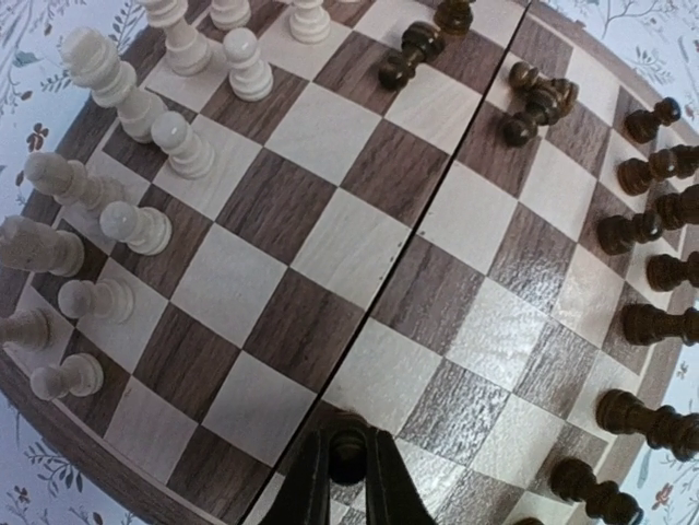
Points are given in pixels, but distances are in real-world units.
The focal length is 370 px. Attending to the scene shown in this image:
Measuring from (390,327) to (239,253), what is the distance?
5.4cm

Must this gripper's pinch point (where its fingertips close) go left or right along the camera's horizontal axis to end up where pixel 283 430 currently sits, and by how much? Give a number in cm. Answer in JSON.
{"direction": "left", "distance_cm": 2.1}

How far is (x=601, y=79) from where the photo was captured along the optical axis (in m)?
0.134

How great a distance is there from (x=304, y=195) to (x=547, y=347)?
0.101m

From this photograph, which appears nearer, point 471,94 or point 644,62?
point 471,94

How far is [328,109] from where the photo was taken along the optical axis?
0.407 ft

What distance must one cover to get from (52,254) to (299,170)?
0.089 metres

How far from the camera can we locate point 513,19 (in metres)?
0.134

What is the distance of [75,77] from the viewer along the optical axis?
7.6cm

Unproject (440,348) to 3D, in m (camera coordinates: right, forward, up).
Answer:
(0.031, 0.116, -0.029)

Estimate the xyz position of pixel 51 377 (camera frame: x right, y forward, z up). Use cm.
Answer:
(-9.1, 8.6, -3.7)

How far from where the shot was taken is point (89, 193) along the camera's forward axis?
0.100 meters

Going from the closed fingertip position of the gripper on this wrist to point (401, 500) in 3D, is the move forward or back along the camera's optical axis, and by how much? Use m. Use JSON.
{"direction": "back", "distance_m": 0.034}

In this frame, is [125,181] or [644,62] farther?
[644,62]

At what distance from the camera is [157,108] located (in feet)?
0.369

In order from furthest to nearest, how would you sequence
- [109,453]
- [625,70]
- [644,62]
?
[644,62] → [625,70] → [109,453]

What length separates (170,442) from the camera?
10.8cm

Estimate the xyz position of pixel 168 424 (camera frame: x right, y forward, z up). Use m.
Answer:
(-0.061, 0.109, -0.057)

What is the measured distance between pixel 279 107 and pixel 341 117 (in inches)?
0.89

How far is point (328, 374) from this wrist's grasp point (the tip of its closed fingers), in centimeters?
2.5

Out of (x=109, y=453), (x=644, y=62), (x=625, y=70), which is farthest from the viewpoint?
(x=644, y=62)

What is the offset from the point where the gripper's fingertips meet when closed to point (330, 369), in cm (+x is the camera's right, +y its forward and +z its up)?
(-0.5, 2.0, 1.7)

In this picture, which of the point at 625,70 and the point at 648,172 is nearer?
the point at 648,172

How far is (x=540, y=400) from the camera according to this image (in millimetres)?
116

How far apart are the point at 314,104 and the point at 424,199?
0.051 m

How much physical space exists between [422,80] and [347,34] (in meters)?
0.035

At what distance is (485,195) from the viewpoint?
12.3cm
